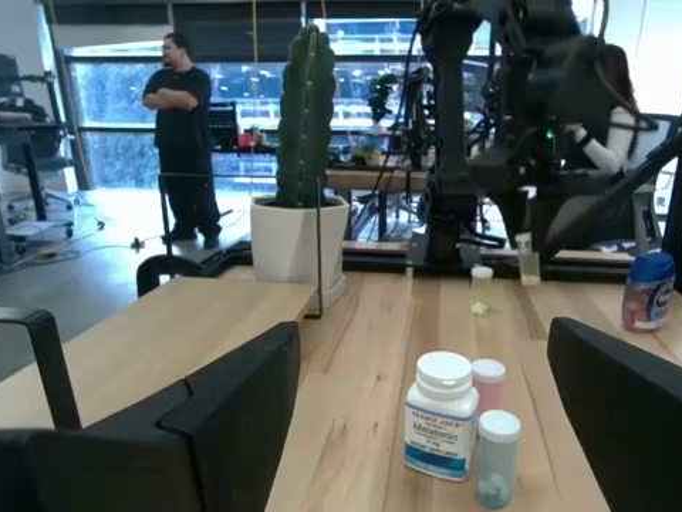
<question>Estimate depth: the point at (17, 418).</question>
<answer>13.9 inches.</answer>
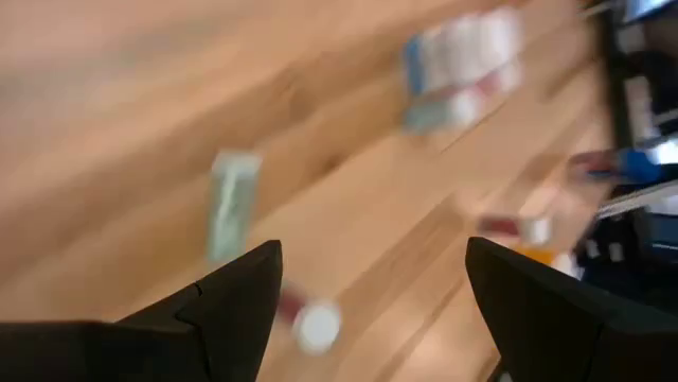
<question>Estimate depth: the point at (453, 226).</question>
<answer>14.1 inches.</answer>
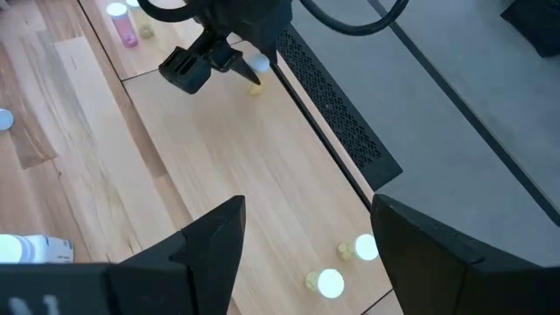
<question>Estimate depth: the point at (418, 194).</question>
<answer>56.0 inches.</answer>
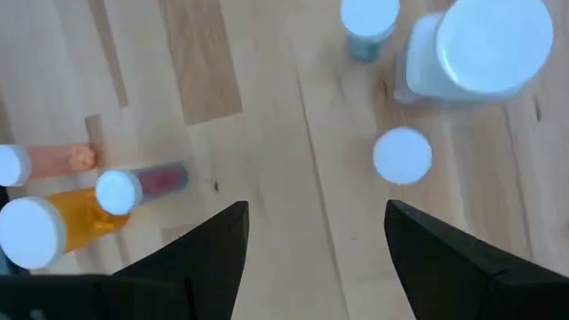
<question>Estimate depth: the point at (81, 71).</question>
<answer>9.8 inches.</answer>
